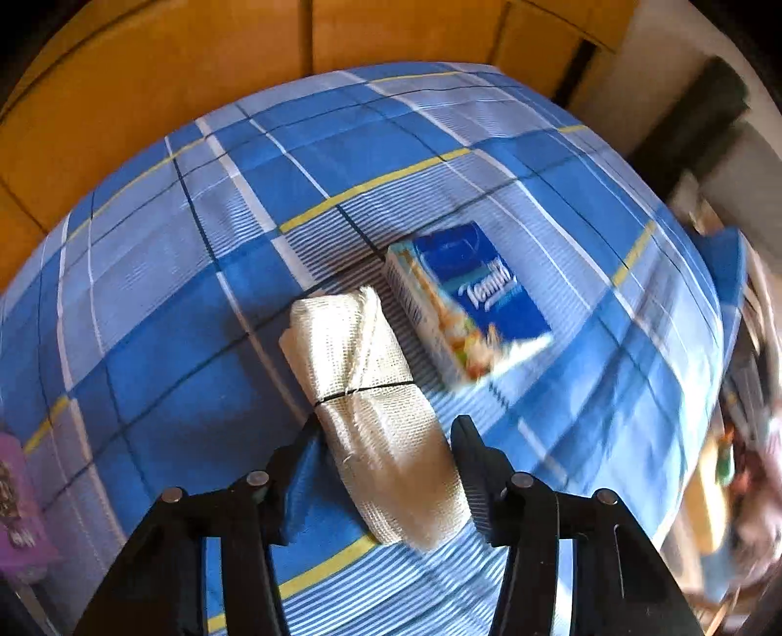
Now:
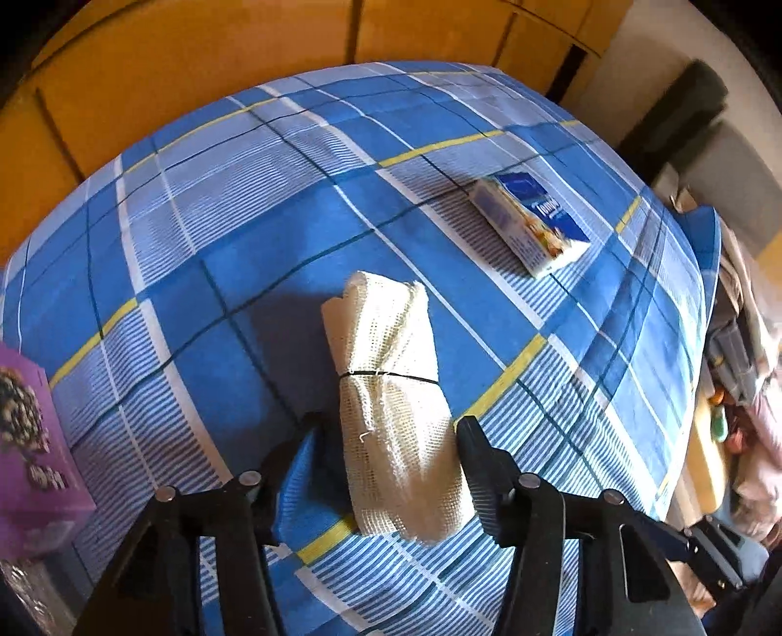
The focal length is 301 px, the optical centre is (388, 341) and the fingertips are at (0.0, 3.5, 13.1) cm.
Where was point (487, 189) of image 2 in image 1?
[395, 267]
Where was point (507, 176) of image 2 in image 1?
[434, 238]
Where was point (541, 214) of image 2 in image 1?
[471, 303]
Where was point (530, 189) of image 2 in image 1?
[466, 256]
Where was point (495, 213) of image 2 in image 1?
[406, 302]
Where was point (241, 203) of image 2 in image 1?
[136, 298]
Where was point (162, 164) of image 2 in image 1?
[91, 235]
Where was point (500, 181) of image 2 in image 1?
[418, 251]
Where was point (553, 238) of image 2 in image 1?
[478, 349]
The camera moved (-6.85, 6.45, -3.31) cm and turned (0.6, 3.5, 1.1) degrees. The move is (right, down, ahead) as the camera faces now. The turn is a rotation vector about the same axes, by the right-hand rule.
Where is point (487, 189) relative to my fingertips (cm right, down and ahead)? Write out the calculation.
Same point in image 1: (395, 267)
Lens distortion: too large to triangulate
Depth by eye: about 16.8 cm
Right of the camera: about 6.3 cm
Down from the camera: about -9.8 cm
From the fingertips = (right, down, depth) - fingertips = (6.3, -9.8, 16.8) - (0.0, 3.5, 13.1) = (6.3, -13.3, 3.7) cm
Would closing now pinch that exact spot? no
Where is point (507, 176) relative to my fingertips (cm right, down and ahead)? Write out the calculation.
Same point in image 1: (434, 238)
Lens distortion: too large to triangulate
Depth by eye: about 17.1 cm
Right of the camera: about 8.1 cm
Down from the camera: about -11.2 cm
From the fingertips = (right, down, depth) - fingertips = (8.1, -11.2, 17.1) - (0.0, 3.5, 13.1) = (8.1, -14.7, 4.0) cm
Would closing now pinch that exact spot? no
